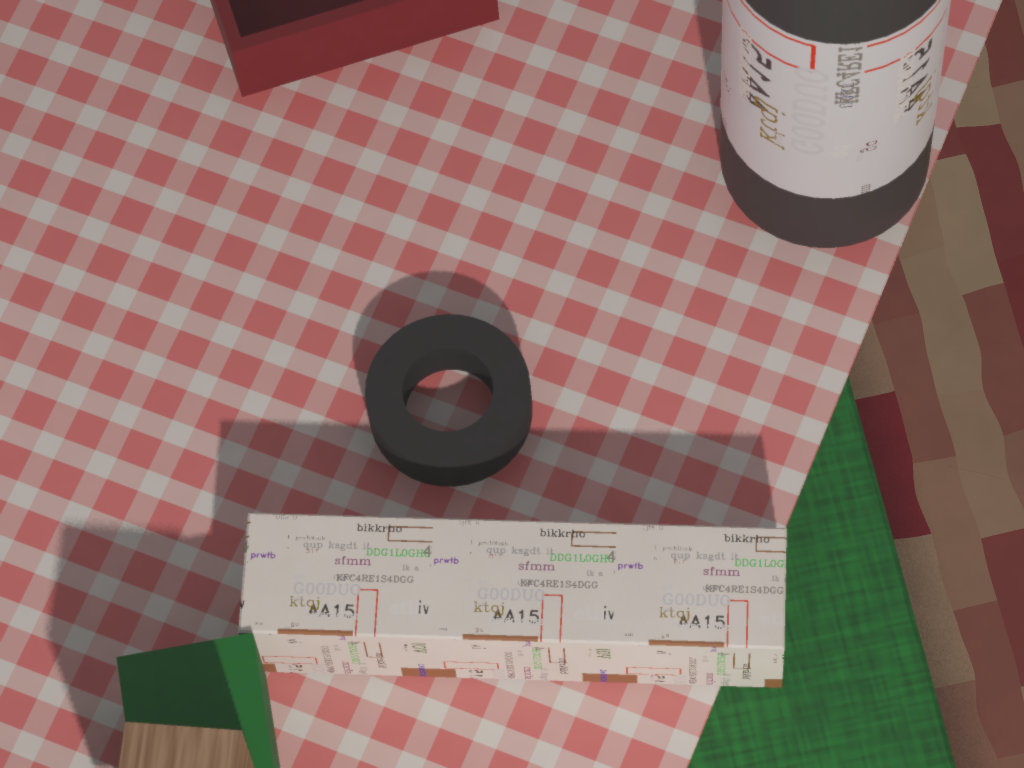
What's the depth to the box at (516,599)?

Approx. 1.24 meters

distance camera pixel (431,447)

Approx. 1.29 meters

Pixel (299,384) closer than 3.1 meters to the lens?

Yes

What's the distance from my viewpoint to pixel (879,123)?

Approx. 1.25 meters

